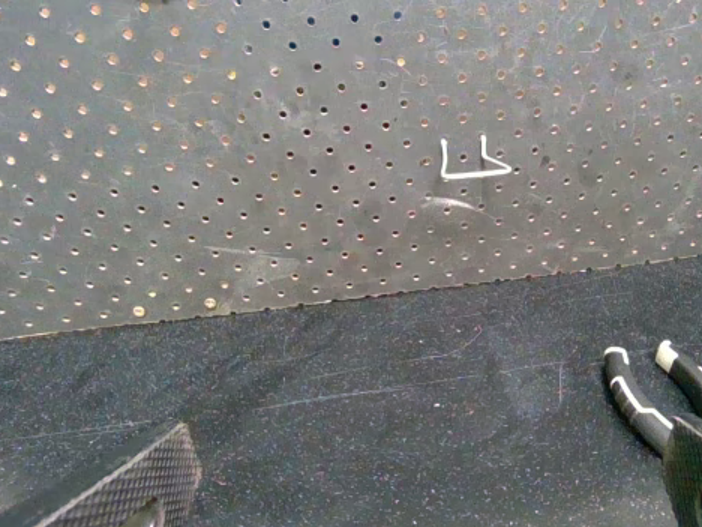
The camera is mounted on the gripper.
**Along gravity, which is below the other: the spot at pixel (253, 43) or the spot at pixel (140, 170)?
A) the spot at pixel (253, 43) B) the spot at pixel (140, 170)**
B

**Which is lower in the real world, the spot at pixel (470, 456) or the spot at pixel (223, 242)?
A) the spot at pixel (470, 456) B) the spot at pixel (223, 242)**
A

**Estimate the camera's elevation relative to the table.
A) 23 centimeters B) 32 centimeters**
A

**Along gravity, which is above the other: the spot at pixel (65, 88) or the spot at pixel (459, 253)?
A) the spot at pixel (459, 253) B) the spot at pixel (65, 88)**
B

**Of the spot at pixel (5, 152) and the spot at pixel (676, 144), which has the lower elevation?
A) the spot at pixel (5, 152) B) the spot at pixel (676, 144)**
B

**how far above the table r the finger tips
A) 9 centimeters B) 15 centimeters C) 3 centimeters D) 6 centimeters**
B

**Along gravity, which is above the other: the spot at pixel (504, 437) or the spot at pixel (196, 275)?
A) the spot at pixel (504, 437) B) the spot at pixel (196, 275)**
B

